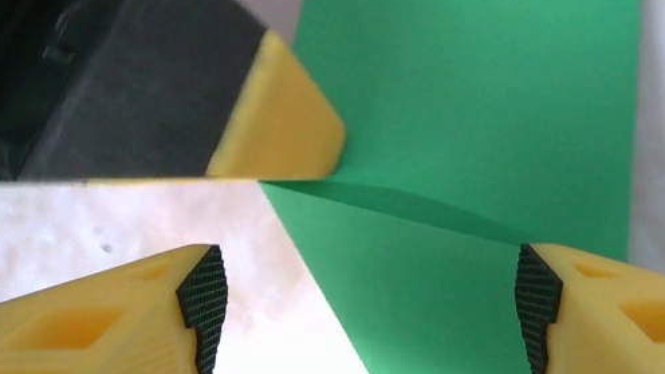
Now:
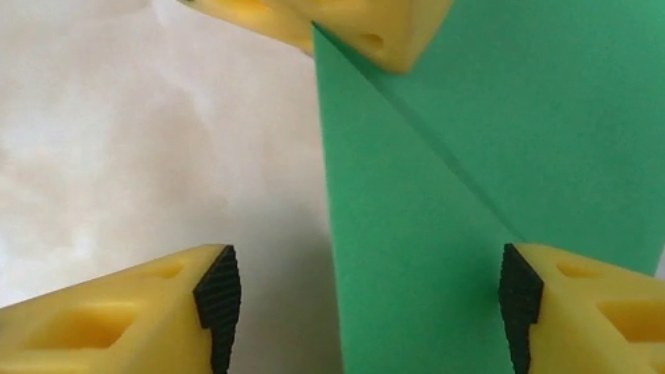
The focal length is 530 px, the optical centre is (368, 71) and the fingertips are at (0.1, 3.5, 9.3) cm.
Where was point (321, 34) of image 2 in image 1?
[264, 183]
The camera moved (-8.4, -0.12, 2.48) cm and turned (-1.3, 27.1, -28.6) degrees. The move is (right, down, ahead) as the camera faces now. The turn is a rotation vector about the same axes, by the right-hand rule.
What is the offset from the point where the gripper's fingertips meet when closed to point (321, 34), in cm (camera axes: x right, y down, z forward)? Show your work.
Same point in image 1: (264, 183)
Lens distortion: small
Without the rotation = (264, 183) rotated by (1.3, -27.1, 28.6) degrees = (-91, 45)
Disparity in x = -91 - 321 = -412 px
Pixels from centre = -91 - 368 = -459 px
Depth = (focal length * move right - pixels from centre * move ahead) / disparity = (530 * (-8.4) - (-459) * 2.48) / (-412) = (-4452 - (-1138.32)) / (-412) = -3313.68 / (-412) = 8.0 cm
Right of the camera = (x - centre x) * depth / focal length = (321 - 368) * 8.0 / 530 = -0.7 cm
Down from the camera = (y - centre y) * depth / focal length = (34 - 71) * 8.0 / 530 = -0.6 cm
Offset = (right, down, depth) - fingertips = (-0.7, -0.6, 8.0) - (0.1, 3.5, 9.3) = (-0.8, -4.1, -1.3) cm
Is that point where the fingertips would close? no
